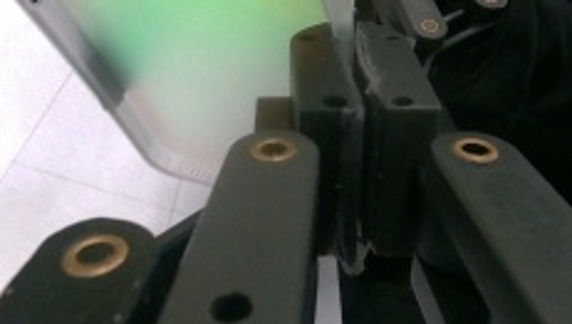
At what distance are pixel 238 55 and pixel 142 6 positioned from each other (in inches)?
1.17

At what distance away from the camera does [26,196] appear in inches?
11.57

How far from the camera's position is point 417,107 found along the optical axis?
0.283 feet

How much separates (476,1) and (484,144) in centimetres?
9.3

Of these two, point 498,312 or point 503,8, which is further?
point 503,8

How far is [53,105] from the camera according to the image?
0.351 meters

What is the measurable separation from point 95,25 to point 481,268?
13.1 cm

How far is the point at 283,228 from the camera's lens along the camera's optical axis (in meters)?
0.066

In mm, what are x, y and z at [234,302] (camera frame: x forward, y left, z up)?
(58, 5, -15)

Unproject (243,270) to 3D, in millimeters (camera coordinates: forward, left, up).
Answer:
(60, 5, -12)

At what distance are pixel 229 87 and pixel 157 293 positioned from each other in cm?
10.9

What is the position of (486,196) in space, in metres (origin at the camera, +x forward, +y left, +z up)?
(0.070, -0.026, -0.004)

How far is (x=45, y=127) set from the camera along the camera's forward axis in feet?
1.097

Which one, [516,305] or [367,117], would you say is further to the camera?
[367,117]

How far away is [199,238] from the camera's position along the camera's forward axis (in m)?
0.065

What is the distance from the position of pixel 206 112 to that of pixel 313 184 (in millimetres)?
109

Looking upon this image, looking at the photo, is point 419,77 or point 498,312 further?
point 419,77

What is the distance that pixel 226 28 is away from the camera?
0.145 meters

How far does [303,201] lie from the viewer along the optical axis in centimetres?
7.1

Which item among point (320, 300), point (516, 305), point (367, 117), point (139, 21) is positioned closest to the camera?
point (516, 305)

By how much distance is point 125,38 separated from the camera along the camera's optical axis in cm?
15.8

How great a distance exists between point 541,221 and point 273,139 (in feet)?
0.129

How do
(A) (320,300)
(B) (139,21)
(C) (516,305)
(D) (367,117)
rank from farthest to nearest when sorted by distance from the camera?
(A) (320,300)
(B) (139,21)
(D) (367,117)
(C) (516,305)
